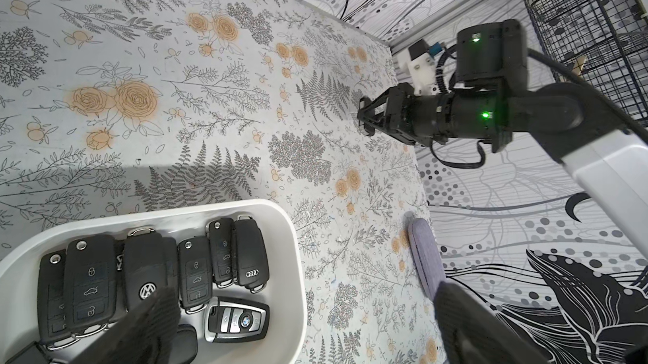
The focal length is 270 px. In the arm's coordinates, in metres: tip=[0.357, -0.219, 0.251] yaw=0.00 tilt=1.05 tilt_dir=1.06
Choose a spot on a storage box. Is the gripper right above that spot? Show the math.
Storage box: at (289, 234)
Spot straight below the gripper: (149, 275)
Gap right in the picture ≈ 0.136 m
Gap up in the picture ≈ 0.039 m
Picture right, in the arm's axes = (cos(yaw), sin(yaw)) = (cos(0.00), sin(0.00)) = (1.000, 0.000)
Picture up, in the arm's axes = (-sin(yaw), cos(yaw)) = (0.000, 1.000)
Move = gap right * picture right + gap up * picture up = 0.136 * (1.000, 0.000) + 0.039 * (0.000, 1.000) = (0.136, 0.039) m
Goal = tip + move = (0.357, -0.219) + (0.136, 0.039) = (0.493, -0.180) m
Distance to move = sqrt(0.136^2 + 0.039^2) = 0.141 m
Lined up (within 0.02 m)? 0.141 >= 0.02, so no
